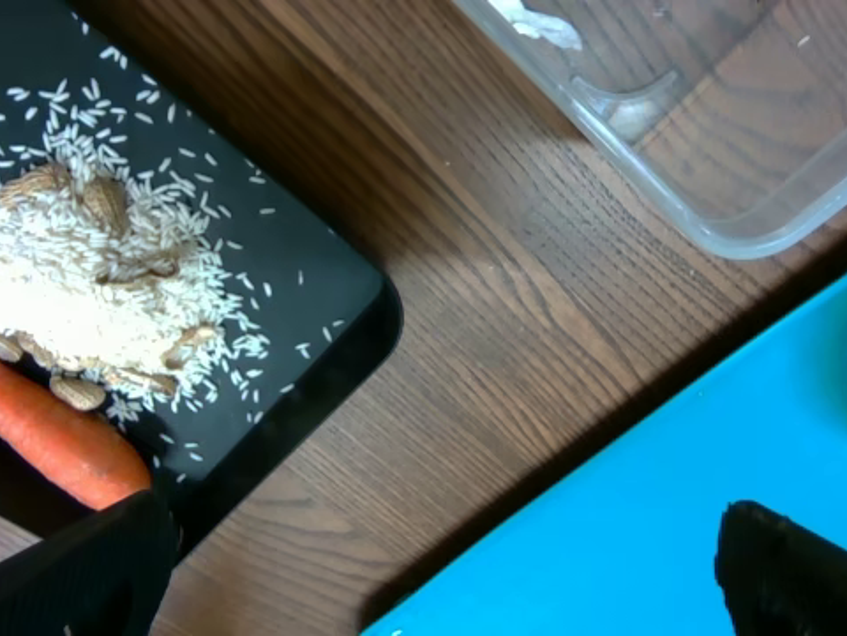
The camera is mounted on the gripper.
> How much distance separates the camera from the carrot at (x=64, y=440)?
240 millimeters
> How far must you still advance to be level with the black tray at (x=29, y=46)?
149 millimeters
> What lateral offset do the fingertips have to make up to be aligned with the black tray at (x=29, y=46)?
left by 147 millimeters
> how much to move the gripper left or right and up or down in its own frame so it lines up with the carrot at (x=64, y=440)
left by 162 millimeters, then down by 80 millimeters
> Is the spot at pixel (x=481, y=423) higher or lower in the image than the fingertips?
higher
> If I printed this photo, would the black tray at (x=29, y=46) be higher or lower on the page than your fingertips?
higher
